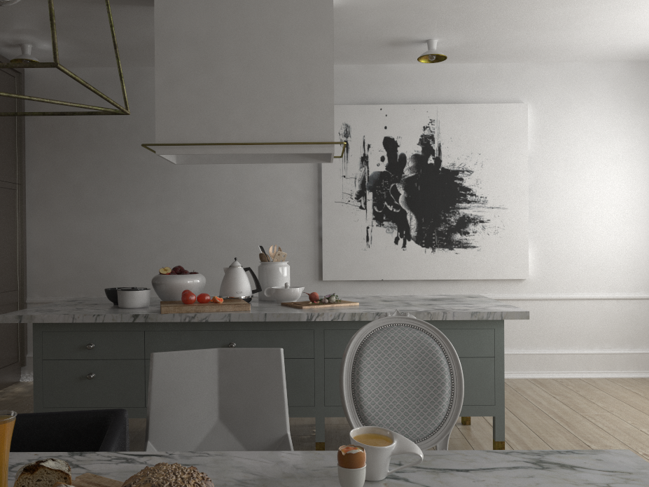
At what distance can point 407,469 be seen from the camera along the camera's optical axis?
1246 millimetres

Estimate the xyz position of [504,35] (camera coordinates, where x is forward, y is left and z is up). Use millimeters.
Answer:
(4080, -1174, 1357)

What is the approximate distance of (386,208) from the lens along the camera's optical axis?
15.3 feet

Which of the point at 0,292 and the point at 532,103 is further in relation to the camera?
the point at 532,103

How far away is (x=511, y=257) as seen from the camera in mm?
4681

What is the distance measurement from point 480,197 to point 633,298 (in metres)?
1.38

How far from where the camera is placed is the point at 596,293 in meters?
4.73

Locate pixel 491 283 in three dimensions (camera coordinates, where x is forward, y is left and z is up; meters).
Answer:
(4.72, -1.27, -0.30)

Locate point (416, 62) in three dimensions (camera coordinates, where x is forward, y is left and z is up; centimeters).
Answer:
(468, -69, 136)

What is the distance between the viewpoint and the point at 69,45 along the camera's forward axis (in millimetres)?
4156

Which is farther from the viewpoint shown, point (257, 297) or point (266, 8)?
point (257, 297)

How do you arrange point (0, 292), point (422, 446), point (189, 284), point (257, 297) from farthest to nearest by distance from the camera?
point (0, 292) > point (257, 297) > point (189, 284) > point (422, 446)

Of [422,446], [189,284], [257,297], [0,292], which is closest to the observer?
[422,446]

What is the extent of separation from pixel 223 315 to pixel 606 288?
3.25 meters

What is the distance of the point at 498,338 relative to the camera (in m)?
2.85

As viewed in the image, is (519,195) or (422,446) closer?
(422,446)

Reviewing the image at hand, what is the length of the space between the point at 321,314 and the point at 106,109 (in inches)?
71.4

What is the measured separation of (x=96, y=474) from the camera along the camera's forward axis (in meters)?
1.22

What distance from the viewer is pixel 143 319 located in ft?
9.02

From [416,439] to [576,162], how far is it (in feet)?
11.7

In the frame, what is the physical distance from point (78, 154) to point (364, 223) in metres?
2.24

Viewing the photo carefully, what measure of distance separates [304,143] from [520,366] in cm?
268

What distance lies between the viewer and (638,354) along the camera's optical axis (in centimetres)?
471
